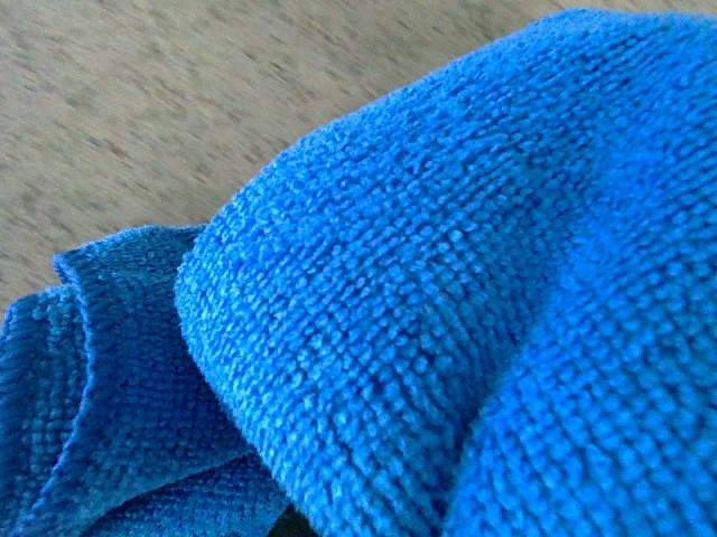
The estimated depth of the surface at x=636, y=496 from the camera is 6 centimetres.
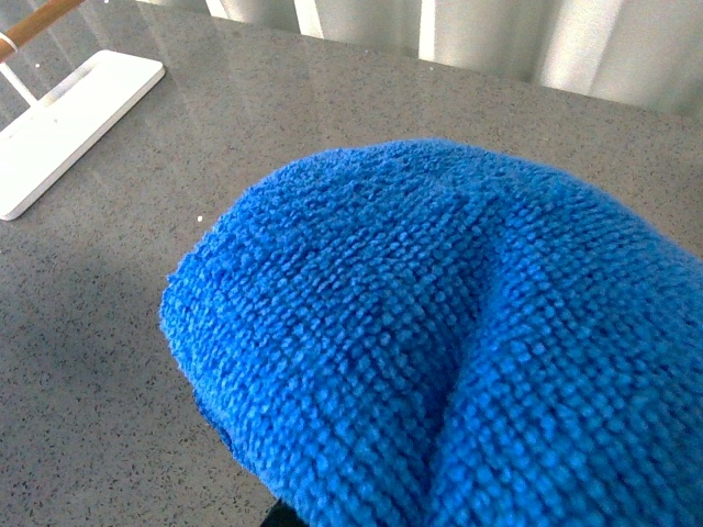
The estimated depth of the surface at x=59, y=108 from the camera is 51 centimetres.
